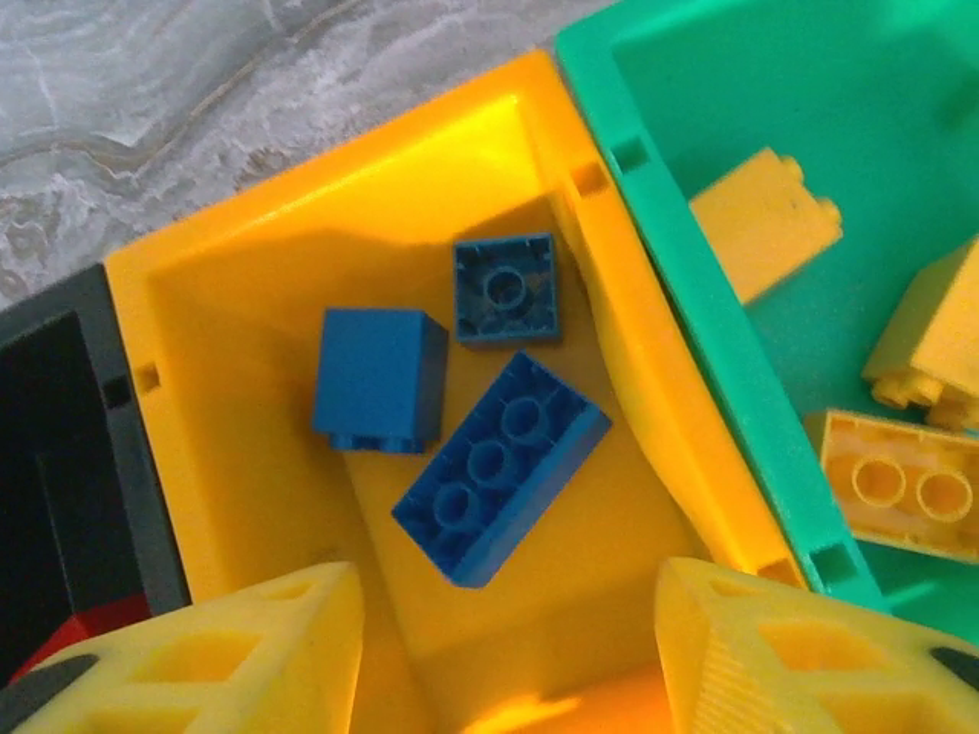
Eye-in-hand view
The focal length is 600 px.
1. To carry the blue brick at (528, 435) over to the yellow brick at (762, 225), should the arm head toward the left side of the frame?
no
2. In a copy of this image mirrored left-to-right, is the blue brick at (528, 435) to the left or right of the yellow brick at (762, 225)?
right
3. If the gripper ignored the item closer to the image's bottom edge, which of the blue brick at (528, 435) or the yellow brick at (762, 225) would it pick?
the yellow brick
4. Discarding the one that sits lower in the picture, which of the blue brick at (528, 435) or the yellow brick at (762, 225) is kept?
the yellow brick
